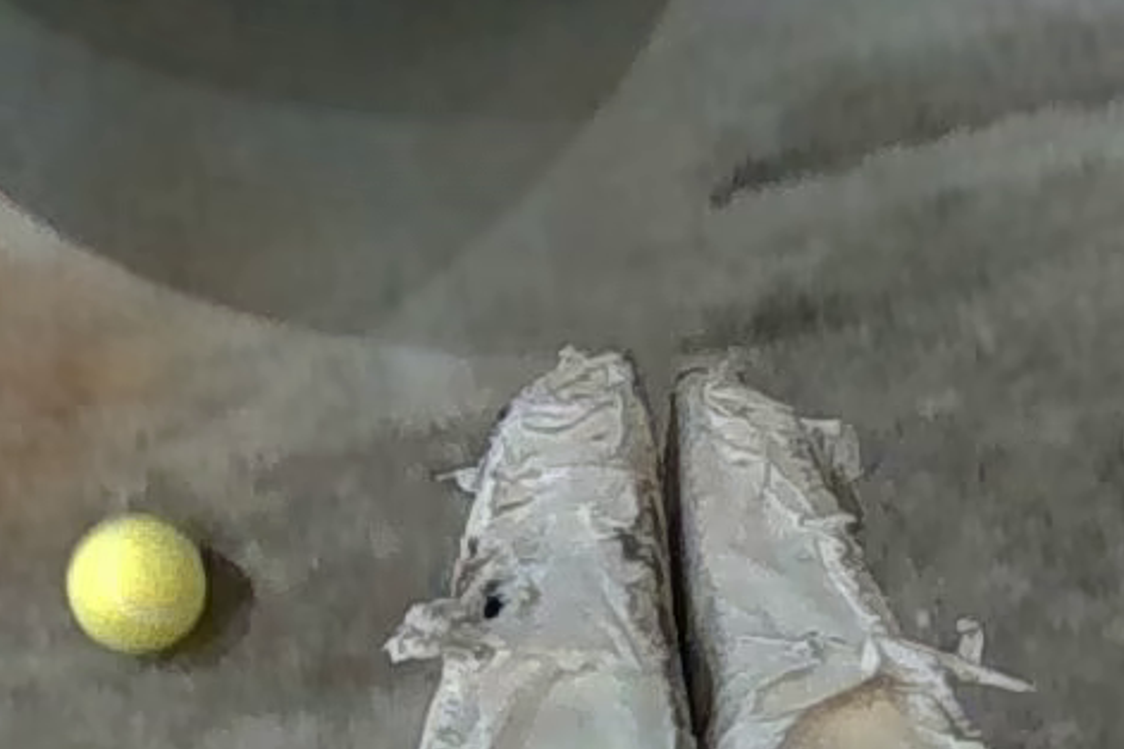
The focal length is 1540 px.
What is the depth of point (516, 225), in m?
0.863
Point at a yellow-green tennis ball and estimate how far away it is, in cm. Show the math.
Location: (130, 580)
Endpoints: (68, 585), (206, 585)
Span in the image = 206 - 68 = 138 px
Real span ≈ 6.6 cm
Depth = focal length · real span / span in the image = 1540 · 6.6 / 138 = 73.7 cm
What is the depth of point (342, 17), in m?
0.947
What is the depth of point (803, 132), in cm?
86.8
